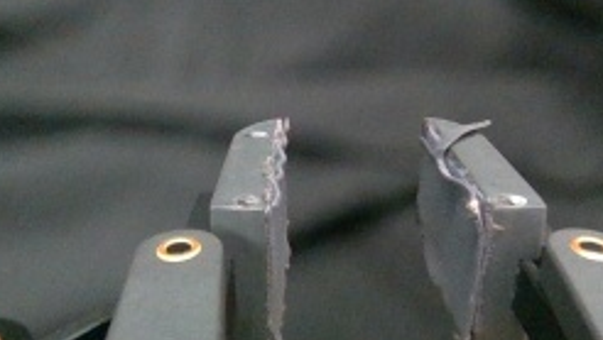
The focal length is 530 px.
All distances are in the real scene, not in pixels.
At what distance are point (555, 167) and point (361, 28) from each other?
0.08m

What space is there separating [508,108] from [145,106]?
0.401 ft

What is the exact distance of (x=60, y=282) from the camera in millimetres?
168

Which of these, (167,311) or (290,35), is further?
(290,35)

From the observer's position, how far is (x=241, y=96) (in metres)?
0.18

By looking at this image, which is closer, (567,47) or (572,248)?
(572,248)

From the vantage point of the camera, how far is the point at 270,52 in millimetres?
189

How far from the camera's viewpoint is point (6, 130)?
0.19m

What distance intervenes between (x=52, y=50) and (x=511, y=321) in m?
0.19

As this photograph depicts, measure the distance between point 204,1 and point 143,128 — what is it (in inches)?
2.23

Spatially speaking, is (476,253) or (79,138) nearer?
(476,253)

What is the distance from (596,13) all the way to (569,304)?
0.470 ft

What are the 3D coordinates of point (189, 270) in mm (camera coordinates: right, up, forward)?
(-14, -12, 66)

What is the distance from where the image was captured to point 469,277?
3.10 inches

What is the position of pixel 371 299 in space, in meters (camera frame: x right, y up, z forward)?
(0.020, -0.037, 0.157)

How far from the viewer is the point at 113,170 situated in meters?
0.18

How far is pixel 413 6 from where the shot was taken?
0.18m

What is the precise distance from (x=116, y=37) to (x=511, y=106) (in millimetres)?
145

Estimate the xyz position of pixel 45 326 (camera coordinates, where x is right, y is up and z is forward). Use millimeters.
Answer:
(-75, -46, 161)

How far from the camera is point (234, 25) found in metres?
0.20

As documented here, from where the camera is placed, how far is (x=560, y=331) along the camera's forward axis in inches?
2.54
